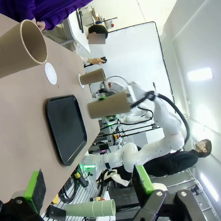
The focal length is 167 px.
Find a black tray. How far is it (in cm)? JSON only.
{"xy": [66, 129], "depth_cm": 68.5}
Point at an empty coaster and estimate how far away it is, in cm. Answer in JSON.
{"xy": [50, 73], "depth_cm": 66.4}
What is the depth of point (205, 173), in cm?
276.4
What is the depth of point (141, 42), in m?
3.157
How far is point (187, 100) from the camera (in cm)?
344.9
